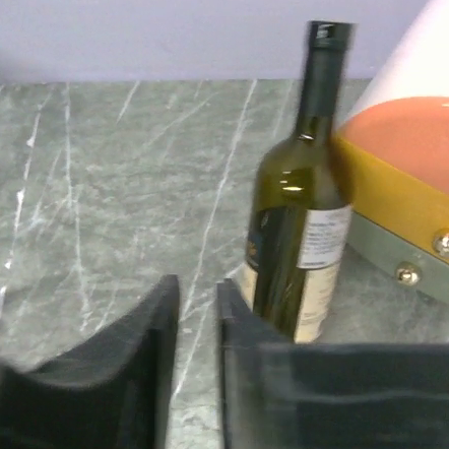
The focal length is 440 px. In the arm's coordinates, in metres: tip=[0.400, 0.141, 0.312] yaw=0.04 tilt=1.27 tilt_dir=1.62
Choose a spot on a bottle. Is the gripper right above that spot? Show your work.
Bottle: at (301, 208)
Spot straight below the gripper: (222, 373)
Offset right in the image ≈ 0.058 m
Offset up in the image ≈ 0.090 m
Image right, in the arm's axes = (cos(yaw), sin(yaw)) = (cos(0.04), sin(0.04)) = (0.999, 0.040)
Image up, in the arm's axes = (-sin(yaw), cos(yaw)) = (-0.040, 0.999)
Move = offset right × image right + offset up × image up = 0.058 × (0.999, 0.040) + 0.090 × (-0.040, 0.999) = (0.054, 0.092) m
Target = tip + move = (0.400, 0.141) + (0.054, 0.092) = (0.454, 0.233) m
Distance to move = √(0.054² + 0.092²) = 0.107 m
Lined up (within 0.02 m)? 0.107 ≥ 0.02, so no
